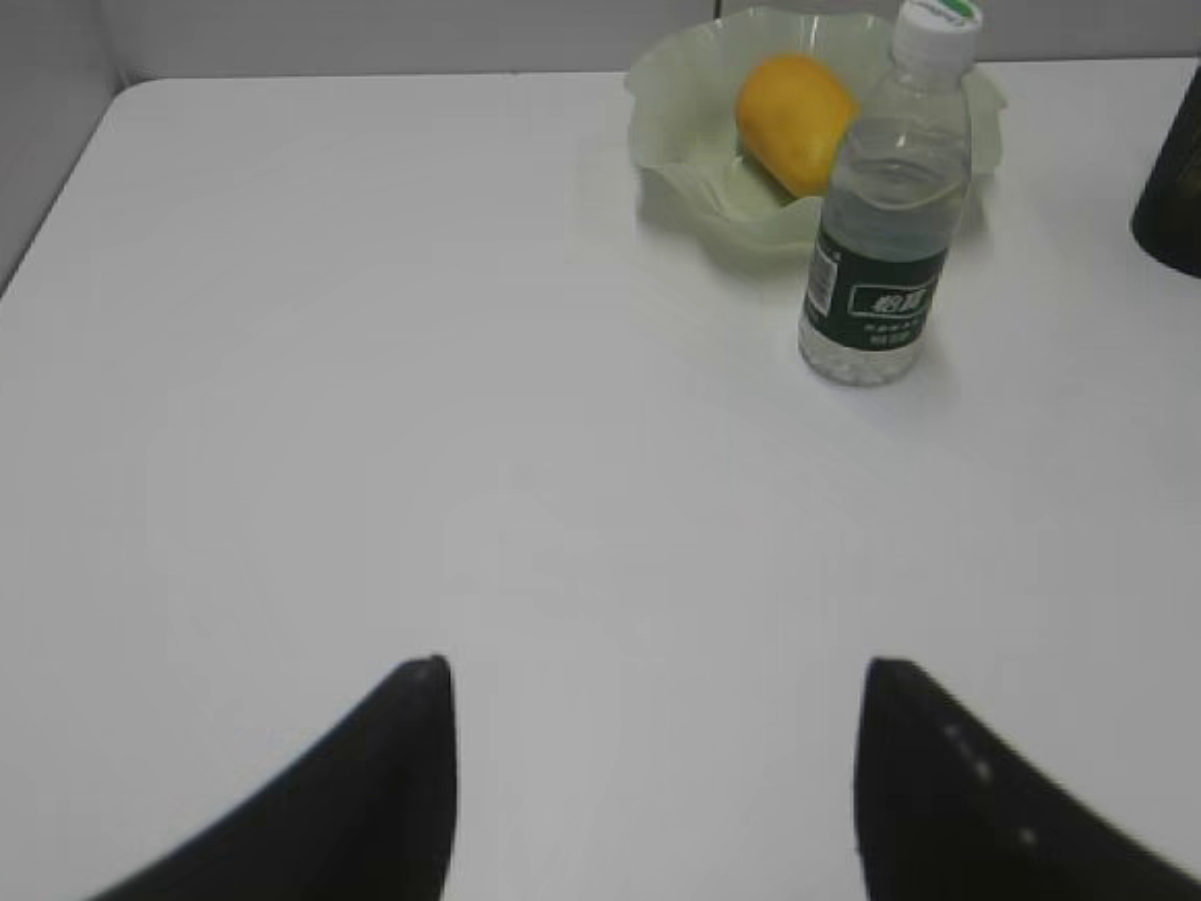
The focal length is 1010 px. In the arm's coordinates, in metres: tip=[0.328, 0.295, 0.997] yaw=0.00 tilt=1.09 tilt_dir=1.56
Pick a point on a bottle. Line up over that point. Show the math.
Bottle: pixel (900, 187)
Spot straight below the gripper: below the picture
Offset right in the picture ≈ 0.105 m
Offset up in the picture ≈ 0.301 m
Picture right, in the arm's axes = (cos(yaw), sin(yaw)) = (cos(0.00), sin(0.00)) = (1.000, 0.000)
Picture up, in the arm's axes = (-sin(yaw), cos(yaw)) = (0.000, 1.000)
Move = offset right × picture right + offset up × picture up = 0.105 × (1.000, 0.000) + 0.301 × (0.000, 1.000) = (0.105, 0.301) m
New position = tip + move = (0.328, 0.295) + (0.105, 0.301) = (0.433, 0.596) m
Length of the move = √(0.105² + 0.301²) = 0.319 m
Lined up before the move (within 0.02 m)? 0.319 ≥ 0.02, so no
